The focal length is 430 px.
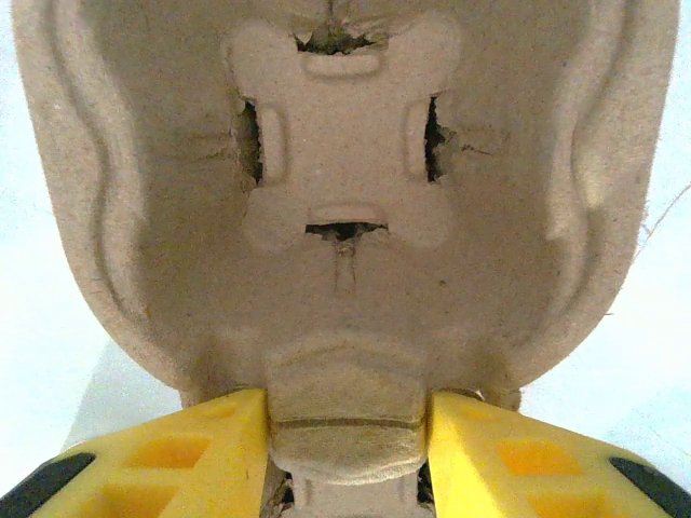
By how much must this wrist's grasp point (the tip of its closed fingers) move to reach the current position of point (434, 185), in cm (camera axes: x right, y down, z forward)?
(2.2, -5.2, 1.3)

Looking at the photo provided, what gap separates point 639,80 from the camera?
6.6 centimetres

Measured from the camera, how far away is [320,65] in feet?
0.322

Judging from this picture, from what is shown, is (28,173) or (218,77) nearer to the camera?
(218,77)

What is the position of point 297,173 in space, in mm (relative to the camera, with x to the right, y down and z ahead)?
(-12, -22, 107)

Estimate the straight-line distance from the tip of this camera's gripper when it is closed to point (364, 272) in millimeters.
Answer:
31

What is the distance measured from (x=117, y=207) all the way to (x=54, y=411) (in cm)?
15.6

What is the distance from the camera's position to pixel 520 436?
7.1 cm

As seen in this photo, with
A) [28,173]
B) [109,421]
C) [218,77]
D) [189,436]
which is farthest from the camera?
[109,421]

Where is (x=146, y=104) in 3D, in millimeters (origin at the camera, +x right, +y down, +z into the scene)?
(-36, -29, 78)

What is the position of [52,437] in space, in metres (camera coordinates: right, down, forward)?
(-0.129, 0.079, 0.187)

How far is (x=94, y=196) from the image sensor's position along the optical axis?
0.244 feet

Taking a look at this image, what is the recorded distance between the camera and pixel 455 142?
10.2 cm

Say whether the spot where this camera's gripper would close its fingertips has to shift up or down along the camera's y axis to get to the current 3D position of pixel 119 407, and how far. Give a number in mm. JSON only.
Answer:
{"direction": "down", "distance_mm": 31}

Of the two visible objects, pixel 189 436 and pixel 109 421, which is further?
pixel 109 421

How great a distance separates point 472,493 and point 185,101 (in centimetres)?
8.9

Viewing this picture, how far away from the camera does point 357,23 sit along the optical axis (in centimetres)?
9.4

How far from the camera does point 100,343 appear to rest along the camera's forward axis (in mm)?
174

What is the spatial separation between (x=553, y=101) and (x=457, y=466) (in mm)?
65

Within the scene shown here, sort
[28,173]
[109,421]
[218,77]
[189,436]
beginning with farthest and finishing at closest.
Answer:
[109,421] > [28,173] > [218,77] > [189,436]

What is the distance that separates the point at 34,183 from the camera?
0.159 metres

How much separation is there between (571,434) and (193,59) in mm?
101

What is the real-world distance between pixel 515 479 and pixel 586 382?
141 mm

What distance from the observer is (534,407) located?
178mm

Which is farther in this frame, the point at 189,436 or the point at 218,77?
the point at 218,77

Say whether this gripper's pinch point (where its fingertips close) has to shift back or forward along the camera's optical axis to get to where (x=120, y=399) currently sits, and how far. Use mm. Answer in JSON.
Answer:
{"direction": "forward", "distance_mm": 87}

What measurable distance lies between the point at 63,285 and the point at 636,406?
0.242 metres
